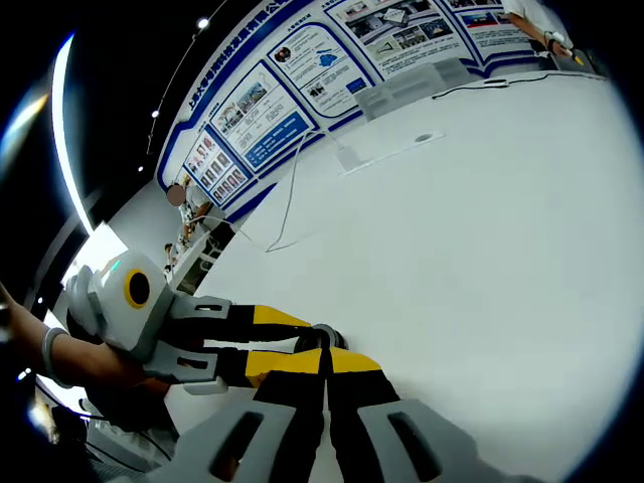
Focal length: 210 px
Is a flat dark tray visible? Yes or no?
No
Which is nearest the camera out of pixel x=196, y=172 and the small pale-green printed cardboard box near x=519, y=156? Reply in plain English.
I don't see any small pale-green printed cardboard box in this image.
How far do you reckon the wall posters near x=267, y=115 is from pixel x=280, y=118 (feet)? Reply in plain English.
The distance of the wall posters near x=267, y=115 from pixel x=280, y=118 is about 0.5 feet.
